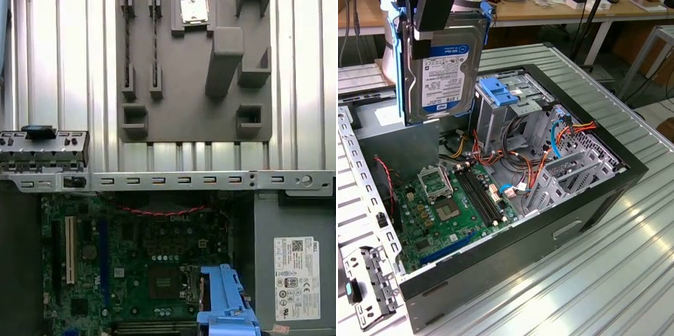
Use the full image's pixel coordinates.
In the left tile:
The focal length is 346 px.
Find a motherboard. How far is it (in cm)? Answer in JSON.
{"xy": [145, 277], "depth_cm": 45.3}
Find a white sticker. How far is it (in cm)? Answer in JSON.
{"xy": [297, 277], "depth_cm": 32.0}
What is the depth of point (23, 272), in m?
0.38
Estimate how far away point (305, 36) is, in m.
0.48
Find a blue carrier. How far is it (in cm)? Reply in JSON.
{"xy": [227, 333], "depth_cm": 12.2}
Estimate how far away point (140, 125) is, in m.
0.43
